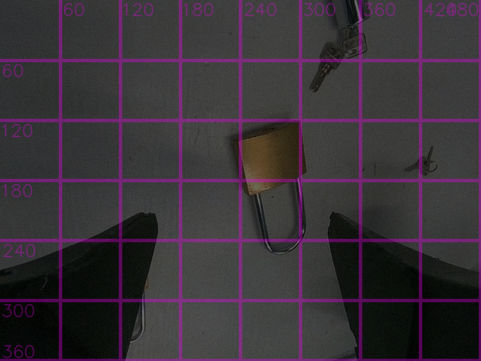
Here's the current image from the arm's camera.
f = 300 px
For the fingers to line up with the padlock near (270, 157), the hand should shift 2.2 cm to the right.
